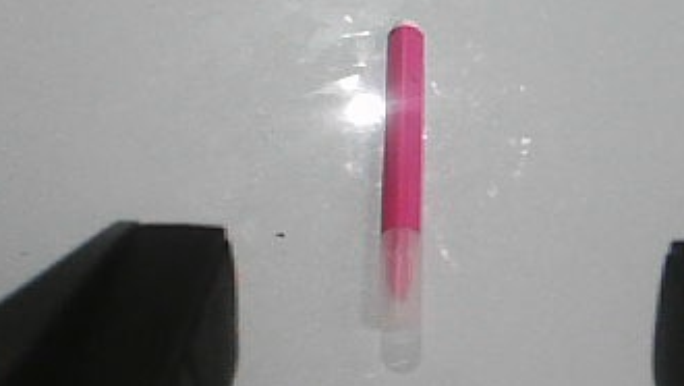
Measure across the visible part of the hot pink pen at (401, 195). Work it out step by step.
True span ≈ 12.8 cm
Edges: (399, 329), (405, 24)
Span in the image = √((405 − 399)² + (329 − 24)²) = 305 px
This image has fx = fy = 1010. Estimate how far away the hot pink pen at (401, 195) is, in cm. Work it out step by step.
Distance from the camera = focal length × true span ÷ span in the image = 1010 × 12.8 ÷ 305 = 42.4 cm
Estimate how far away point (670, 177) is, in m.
0.413
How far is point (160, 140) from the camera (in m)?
0.416
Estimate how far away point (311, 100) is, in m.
0.427
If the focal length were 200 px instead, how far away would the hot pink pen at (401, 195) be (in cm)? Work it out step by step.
Distance from the camera = focal length × true span ÷ span in the image = 200 × 12.8 ÷ 305 = 8.4 cm
